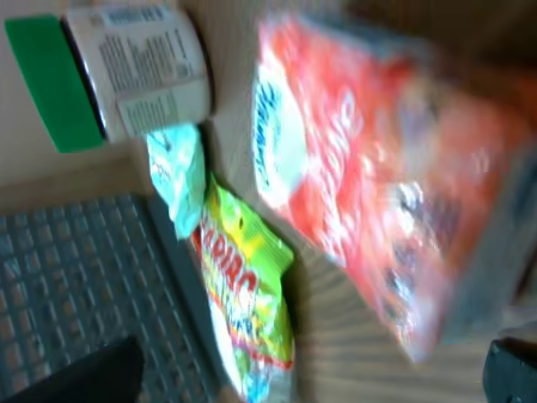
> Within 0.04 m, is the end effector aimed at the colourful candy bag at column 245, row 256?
no
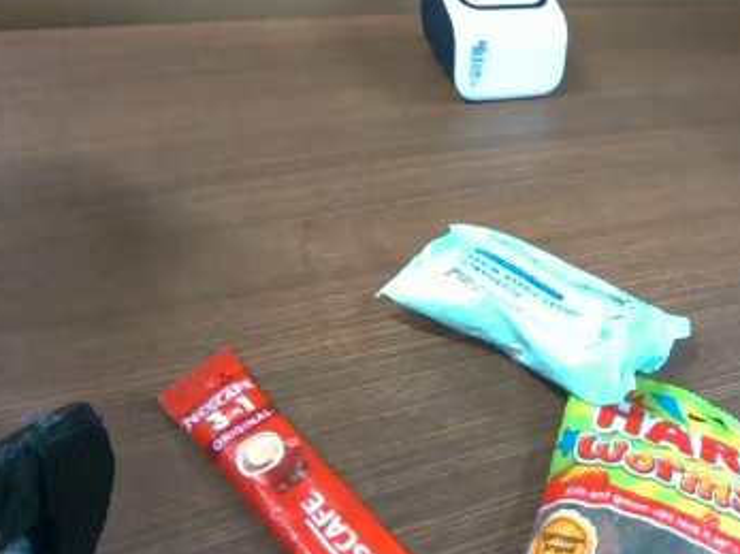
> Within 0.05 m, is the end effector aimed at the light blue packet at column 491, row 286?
no
